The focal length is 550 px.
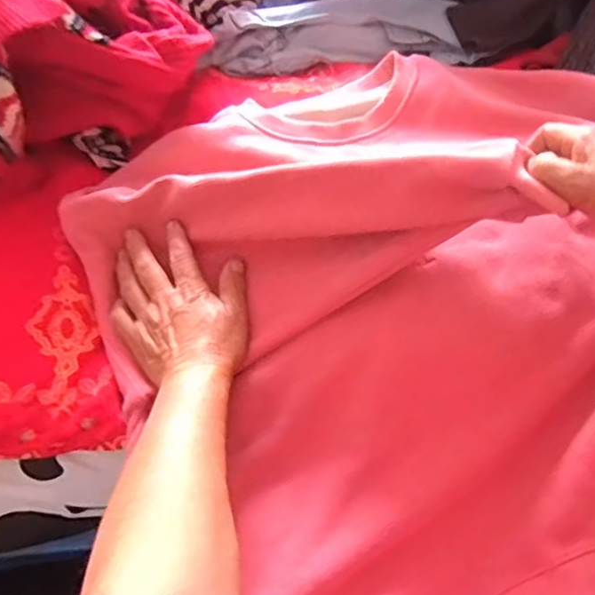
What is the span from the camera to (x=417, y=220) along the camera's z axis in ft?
1.413

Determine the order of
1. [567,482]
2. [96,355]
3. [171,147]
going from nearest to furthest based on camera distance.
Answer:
1. [567,482]
2. [96,355]
3. [171,147]

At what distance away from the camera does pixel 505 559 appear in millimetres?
429

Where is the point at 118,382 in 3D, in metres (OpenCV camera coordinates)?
(-0.137, 0.069, 0.504)

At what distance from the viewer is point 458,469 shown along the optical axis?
456mm

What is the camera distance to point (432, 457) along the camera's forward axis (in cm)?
46.0

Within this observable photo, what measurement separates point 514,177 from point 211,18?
1.522 feet

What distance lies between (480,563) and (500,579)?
19 millimetres

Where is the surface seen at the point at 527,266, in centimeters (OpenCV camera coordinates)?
(20.9, -2.7, 46.6)

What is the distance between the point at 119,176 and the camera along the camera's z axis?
57.6 centimetres

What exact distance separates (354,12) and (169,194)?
0.345m

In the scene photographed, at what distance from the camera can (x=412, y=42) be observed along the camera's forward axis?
655 millimetres

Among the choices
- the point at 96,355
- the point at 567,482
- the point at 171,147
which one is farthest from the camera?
the point at 171,147

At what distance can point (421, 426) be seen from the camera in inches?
18.32

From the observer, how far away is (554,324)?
17.90 inches

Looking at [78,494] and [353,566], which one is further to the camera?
[78,494]

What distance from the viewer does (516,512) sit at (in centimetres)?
43.7

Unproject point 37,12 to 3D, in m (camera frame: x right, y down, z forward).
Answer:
(-0.198, -0.230, 0.504)

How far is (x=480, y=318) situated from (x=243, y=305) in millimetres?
207

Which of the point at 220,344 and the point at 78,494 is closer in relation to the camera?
the point at 220,344

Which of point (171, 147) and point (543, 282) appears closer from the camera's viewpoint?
point (543, 282)

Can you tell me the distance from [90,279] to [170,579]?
31.0 centimetres

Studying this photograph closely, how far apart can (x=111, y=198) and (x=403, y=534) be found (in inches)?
14.75
